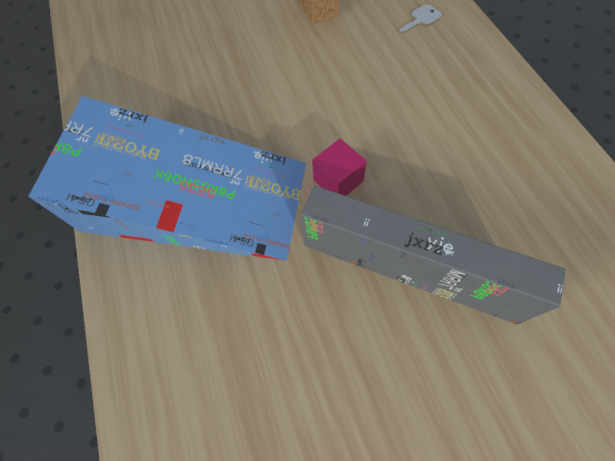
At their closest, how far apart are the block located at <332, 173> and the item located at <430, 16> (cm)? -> 14.4
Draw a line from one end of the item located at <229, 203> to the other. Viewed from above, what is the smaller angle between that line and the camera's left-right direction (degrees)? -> 9
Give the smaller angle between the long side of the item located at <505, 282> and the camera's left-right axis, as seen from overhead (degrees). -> 23
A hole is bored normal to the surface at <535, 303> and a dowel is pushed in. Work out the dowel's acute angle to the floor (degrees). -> 1
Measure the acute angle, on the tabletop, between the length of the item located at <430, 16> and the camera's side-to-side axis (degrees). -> 37
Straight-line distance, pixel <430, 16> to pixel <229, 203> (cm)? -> 24.9
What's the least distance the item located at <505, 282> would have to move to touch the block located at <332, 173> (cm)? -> 1.9
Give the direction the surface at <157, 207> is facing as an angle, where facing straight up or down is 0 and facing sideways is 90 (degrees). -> 19
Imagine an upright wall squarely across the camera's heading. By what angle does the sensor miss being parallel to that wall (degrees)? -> 65
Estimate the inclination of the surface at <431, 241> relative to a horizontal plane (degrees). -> 0
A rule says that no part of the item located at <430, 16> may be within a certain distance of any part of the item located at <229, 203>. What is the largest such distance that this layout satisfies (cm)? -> 15.7
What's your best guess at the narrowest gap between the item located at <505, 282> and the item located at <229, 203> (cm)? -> 1.0
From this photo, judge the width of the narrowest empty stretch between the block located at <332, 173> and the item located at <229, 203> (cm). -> 0.8
